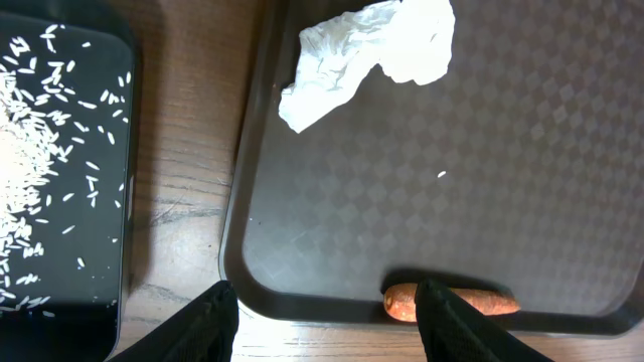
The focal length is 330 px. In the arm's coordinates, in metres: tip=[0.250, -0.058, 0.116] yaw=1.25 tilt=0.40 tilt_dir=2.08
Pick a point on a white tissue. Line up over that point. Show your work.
White tissue: pixel (394, 35)
Going straight down, the gripper lands at: (270, 201)
Offset right in the image ≈ 0.064 m
Offset up in the image ≈ 0.099 m
Image right, in the arm's axes = (cos(yaw), sin(yaw)) = (cos(1.25), sin(1.25)) = (0.315, 0.949)
Image up, in the arm's axes = (-sin(yaw), cos(yaw)) = (-0.949, 0.315)
Move = offset right * image right + offset up * image up = 0.064 * (0.315, 0.949) + 0.099 * (-0.949, 0.315) = (-0.074, 0.092) m
Target = tip + move = (0.250, -0.058) + (-0.074, 0.092) = (0.176, 0.034) m
Distance to move = sqrt((-0.074)^2 + 0.092^2) = 0.118 m
Lined up to begin with (within 0.02 m)? 0.118 >= 0.02, so no
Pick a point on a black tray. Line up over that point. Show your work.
Black tray: pixel (349, 224)
Going straight down, the gripper lands at: (270, 201)
Offset right in the image ≈ 0.056 m
Offset up in the image ≈ -0.018 m
Image right, in the arm's axes = (cos(yaw), sin(yaw)) = (cos(1.25), sin(1.25)) = (0.315, 0.949)
Image up, in the arm's axes = (-sin(yaw), cos(yaw)) = (-0.949, 0.315)
Move = offset right * image right + offset up * image up = 0.056 * (0.315, 0.949) + (-0.018) * (-0.949, 0.315) = (0.035, 0.047) m
Target = tip + move = (0.250, -0.058) + (0.035, 0.047) = (0.285, -0.011) m
Distance to move = sqrt(0.035^2 + 0.047^2) = 0.059 m
Lined up to begin with (within 0.02 m)? 0.059 >= 0.02, so no
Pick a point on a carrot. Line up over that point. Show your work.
Carrot: pixel (493, 303)
Going straight down, the gripper lands at: (270, 201)
Offset right in the image ≈ 0.174 m
Offset up in the image ≈ -0.088 m
Image right, in the arm's axes = (cos(yaw), sin(yaw)) = (cos(1.25), sin(1.25)) = (0.315, 0.949)
Image up, in the arm's axes = (-sin(yaw), cos(yaw)) = (-0.949, 0.315)
Move = offset right * image right + offset up * image up = 0.174 * (0.315, 0.949) + (-0.088) * (-0.949, 0.315) = (0.138, 0.137) m
Target = tip + move = (0.250, -0.058) + (0.138, 0.137) = (0.388, 0.079) m
Distance to move = sqrt(0.138^2 + 0.137^2) = 0.194 m
Lined up to begin with (within 0.02 m)? 0.194 >= 0.02, so no
